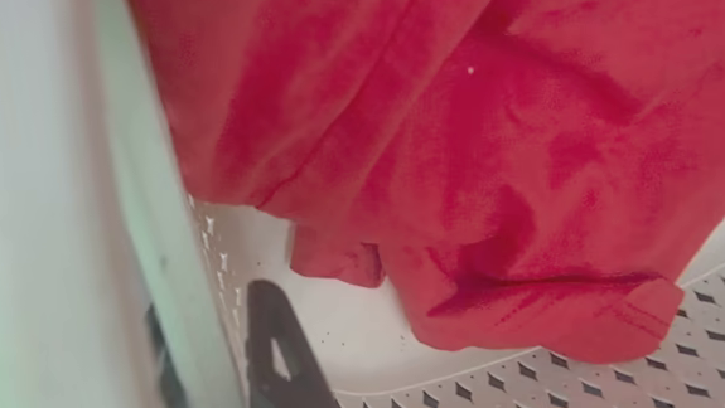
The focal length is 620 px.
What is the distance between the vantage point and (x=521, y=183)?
0.21 m

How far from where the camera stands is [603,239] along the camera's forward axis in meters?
0.24

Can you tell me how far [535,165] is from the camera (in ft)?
0.70

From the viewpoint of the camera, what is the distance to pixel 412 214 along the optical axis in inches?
8.42

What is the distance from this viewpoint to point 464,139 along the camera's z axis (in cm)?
20.7

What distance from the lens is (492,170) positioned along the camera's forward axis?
0.21 metres

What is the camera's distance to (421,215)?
0.704 ft
